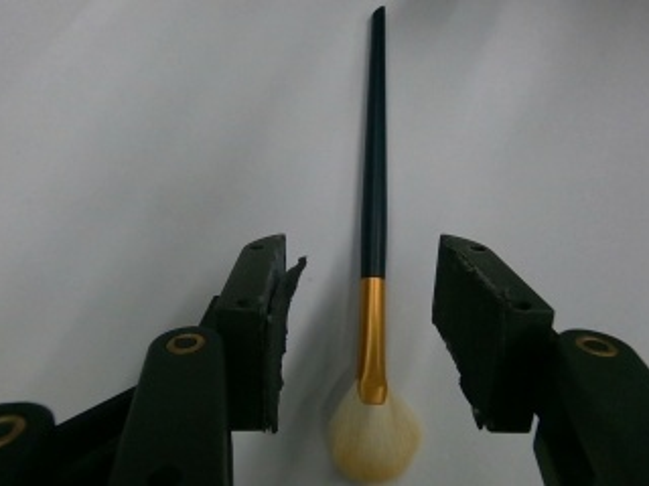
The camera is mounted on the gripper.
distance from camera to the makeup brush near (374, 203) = 0.139 meters
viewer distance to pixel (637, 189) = 0.155 meters
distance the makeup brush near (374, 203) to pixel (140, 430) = 0.101 meters
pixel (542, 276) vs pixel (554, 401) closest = pixel (554, 401)
